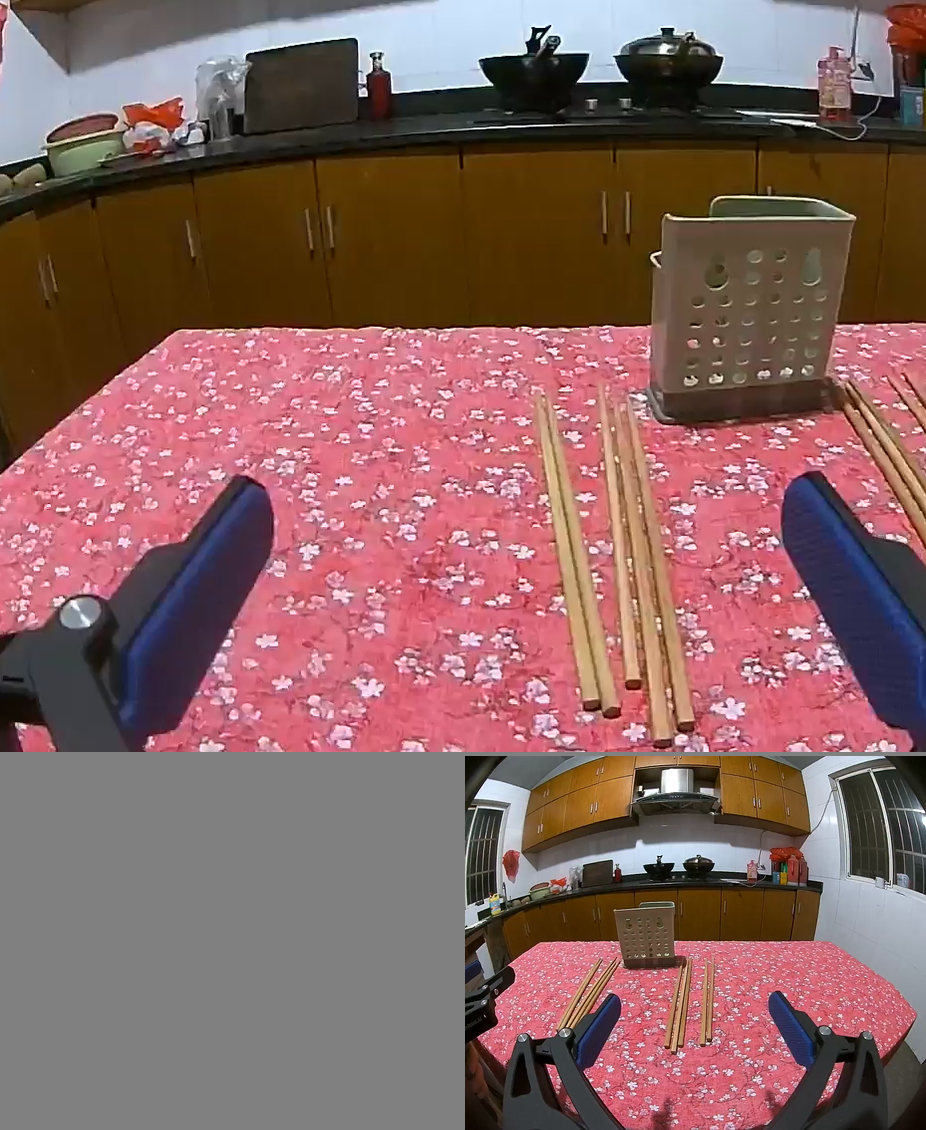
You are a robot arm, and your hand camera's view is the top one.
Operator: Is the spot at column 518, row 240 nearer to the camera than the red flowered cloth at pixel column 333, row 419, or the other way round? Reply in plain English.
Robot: Between the red flowered cloth at pixel column 333, row 419 and the spot at column 518, row 240, the lens is nearest to the red flowered cloth at pixel column 333, row 419.
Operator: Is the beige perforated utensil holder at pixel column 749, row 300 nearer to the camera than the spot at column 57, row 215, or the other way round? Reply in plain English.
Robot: Between the spot at column 57, row 215 and the beige perforated utensil holder at pixel column 749, row 300, the lens is nearest to the beige perforated utensil holder at pixel column 749, row 300.
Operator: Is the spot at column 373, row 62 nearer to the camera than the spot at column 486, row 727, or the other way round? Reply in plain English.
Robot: Between the spot at column 486, row 727 and the spot at column 373, row 62, the lens is nearest to the spot at column 486, row 727.
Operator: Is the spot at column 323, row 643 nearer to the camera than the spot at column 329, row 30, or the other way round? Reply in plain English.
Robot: Between the spot at column 329, row 30 and the spot at column 323, row 643, the lens is nearest to the spot at column 323, row 643.
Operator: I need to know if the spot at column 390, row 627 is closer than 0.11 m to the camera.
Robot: No.
